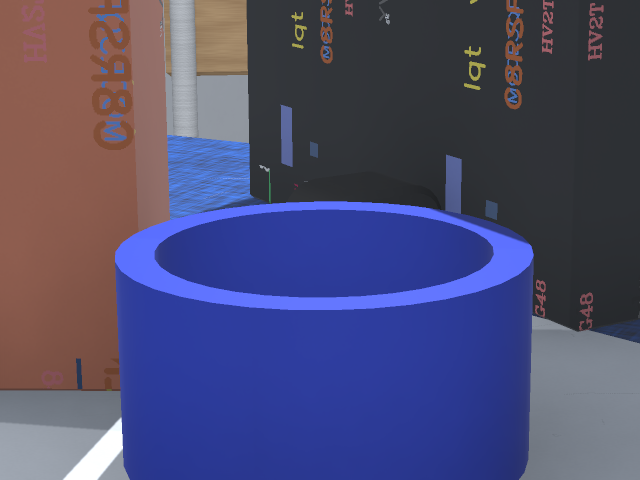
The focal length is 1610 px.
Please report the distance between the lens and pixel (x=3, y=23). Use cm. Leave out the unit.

39.0

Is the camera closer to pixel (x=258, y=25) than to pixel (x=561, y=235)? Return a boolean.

False

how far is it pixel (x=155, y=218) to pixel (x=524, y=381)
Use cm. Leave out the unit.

12.5

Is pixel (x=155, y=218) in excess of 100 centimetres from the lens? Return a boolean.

False

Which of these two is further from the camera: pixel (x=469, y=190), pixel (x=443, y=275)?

pixel (x=469, y=190)

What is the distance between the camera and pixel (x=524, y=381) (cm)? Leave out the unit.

35.2

